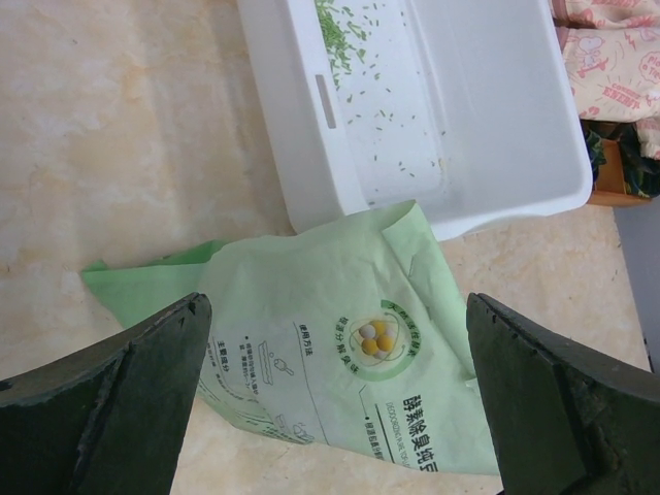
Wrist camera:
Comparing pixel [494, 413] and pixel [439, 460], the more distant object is pixel [439, 460].
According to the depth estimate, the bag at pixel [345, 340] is 24 centimetres from the camera.
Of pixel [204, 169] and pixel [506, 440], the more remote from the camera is pixel [204, 169].
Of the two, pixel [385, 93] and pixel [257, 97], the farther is pixel [385, 93].
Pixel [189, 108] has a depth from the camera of 40 centimetres.
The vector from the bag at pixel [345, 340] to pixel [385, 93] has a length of 37 centimetres.
